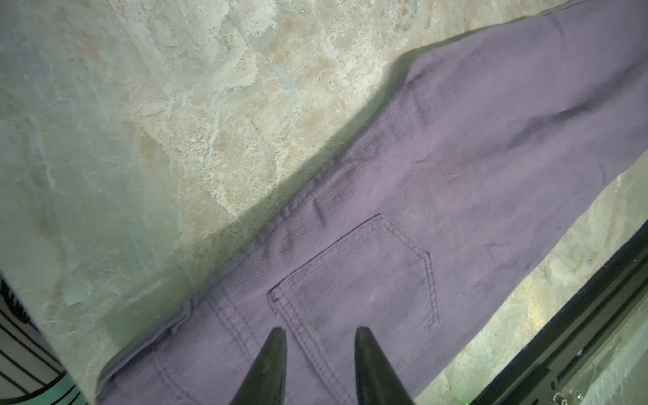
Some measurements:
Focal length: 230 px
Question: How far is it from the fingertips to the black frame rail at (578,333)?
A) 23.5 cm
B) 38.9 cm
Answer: B

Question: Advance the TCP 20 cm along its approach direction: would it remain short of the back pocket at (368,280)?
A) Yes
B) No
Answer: B

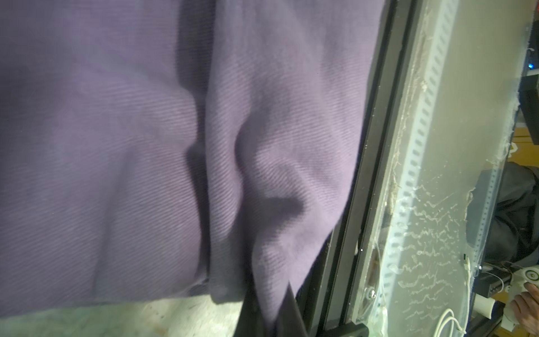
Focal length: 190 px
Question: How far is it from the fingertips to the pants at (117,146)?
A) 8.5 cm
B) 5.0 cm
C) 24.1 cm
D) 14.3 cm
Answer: A

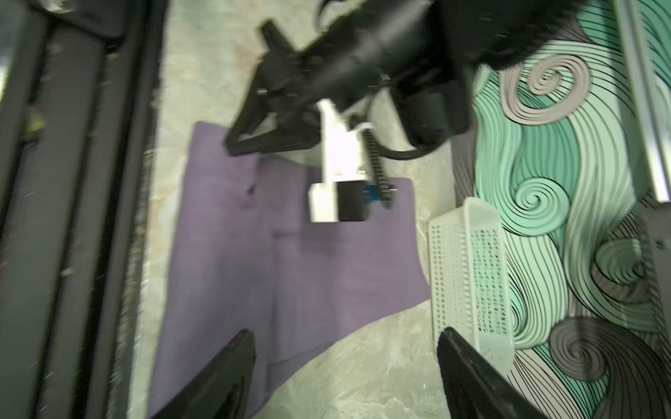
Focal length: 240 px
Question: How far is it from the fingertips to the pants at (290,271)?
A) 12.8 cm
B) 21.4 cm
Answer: B

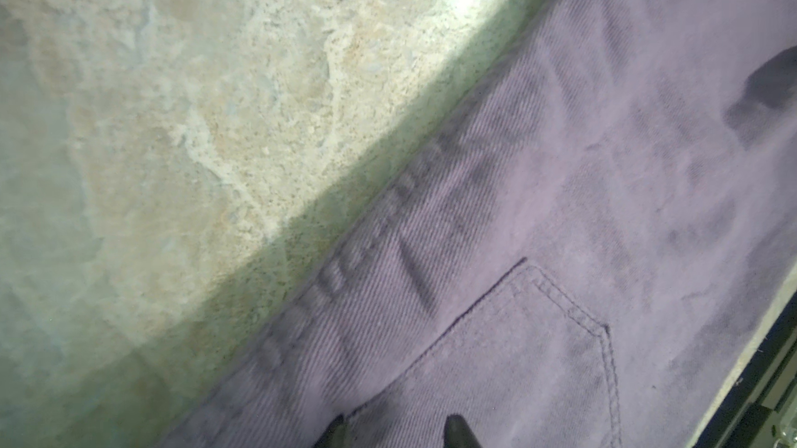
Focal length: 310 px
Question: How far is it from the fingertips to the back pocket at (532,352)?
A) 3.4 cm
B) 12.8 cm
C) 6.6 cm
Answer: C

